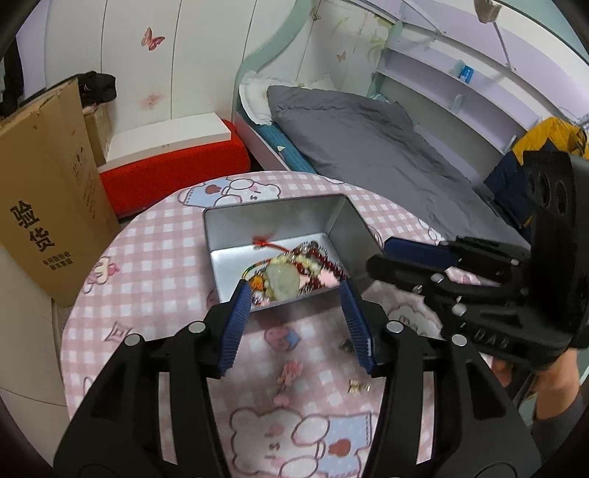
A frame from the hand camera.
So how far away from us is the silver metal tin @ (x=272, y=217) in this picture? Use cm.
21.8 cm

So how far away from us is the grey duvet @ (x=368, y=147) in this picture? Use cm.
94.0 cm

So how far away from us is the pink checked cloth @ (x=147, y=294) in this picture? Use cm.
17.6 cm

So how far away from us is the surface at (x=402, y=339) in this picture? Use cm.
6.6 cm

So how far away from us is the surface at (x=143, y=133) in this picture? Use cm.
89.6 cm

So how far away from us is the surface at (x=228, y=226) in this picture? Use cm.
20.3 cm

